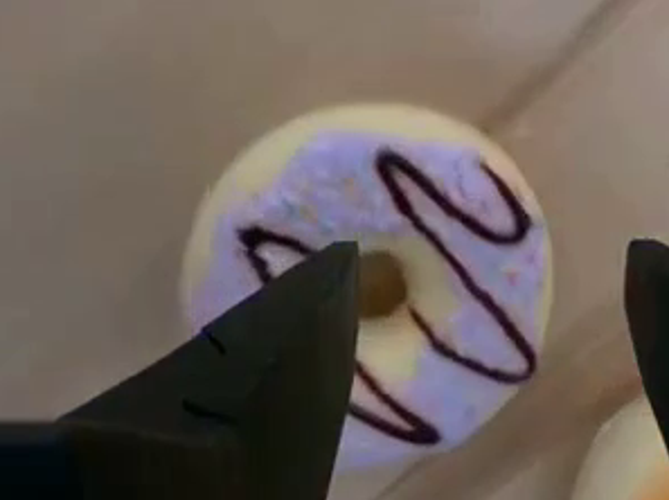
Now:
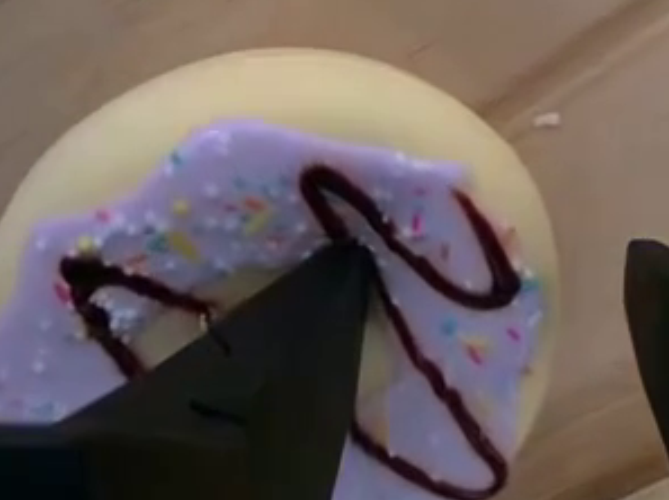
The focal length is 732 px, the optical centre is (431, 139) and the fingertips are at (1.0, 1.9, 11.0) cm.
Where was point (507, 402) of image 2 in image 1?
[531, 307]
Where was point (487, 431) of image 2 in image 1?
[521, 331]
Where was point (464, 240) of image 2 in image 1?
[493, 197]
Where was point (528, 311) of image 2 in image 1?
[537, 241]
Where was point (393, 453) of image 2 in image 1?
[461, 354]
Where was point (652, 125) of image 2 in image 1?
[590, 128]
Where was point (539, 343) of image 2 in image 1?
[546, 264]
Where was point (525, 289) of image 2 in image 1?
[535, 226]
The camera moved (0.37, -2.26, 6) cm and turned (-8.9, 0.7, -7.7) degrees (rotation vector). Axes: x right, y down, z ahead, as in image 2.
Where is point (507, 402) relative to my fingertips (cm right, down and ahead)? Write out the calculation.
Match in image 1: (531, 307)
Lens distortion: small
Without the rotation = (531, 307) rotated by (8.9, -0.7, 7.7) degrees = (504, 202)
Parallax in y = 202 − 402 = -200 px
Pixels from centre = 202 − 139 = 63 px
Depth = (focal length × move down − pixels from centre × move ahead) ÷ parallax = (732 × (-2.26) − 63 × 6) ÷ (-200) = (-1654.32 − 378) ÷ (-200) = -2032.32 ÷ (-200) = 10.2 cm
Right of the camera = (x − centre x) × depth ÷ focal length = (507 − 431) × 10.2 ÷ 732 = 1.1 cm
Down from the camera = (y − centre y) × depth ÷ focal length = (402 − 139) × 10.2 ÷ 732 = 3.7 cm
From the fingertips = (right, down, depth) − fingertips = (1.1, 3.7, 10.2) − (1.0, 1.9, 11.0) = (0.1, 1.8, -0.8) cm
Would closing now pinch that exact spot? maybe
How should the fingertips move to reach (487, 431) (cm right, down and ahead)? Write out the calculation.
Match in image 1: (521, 331)
Lens distortion: small
Without the rotation = (521, 331) rotated by (8.9, -0.7, 7.7) degrees = (491, 223)
Parallax in y = 223 − 431 = -208 px
Pixels from centre = 223 − 139 = 84 px
Depth = (focal length × move down − pixels from centre × move ahead) ÷ parallax = (732 × (-2.26) − 84 × 6) ÷ (-208) = (-1654.32 − 504) ÷ (-208) = -2158.32 ÷ (-208) = 10.4 cm
Right of the camera = (x − centre x) × depth ÷ focal length = (487 − 431) × 10.4 ÷ 732 = 0.8 cm
Down from the camera = (y − centre y) × depth ÷ focal length = (431 − 139) × 10.4 ÷ 732 = 4.1 cm
From the fingertips = (right, down, depth) − fingertips = (0.8, 4.1, 10.4) − (1.0, 1.9, 11.0) = (-0.2, 2.2, -0.6) cm
Would closing now pinch that exact spot? no
